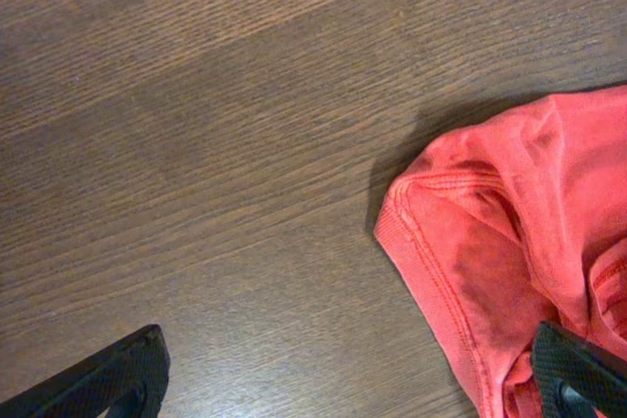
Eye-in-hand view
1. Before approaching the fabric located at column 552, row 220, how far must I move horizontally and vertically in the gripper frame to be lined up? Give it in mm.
Right: 108 mm, down: 22 mm
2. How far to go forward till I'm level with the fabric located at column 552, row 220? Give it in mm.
Roughly 109 mm
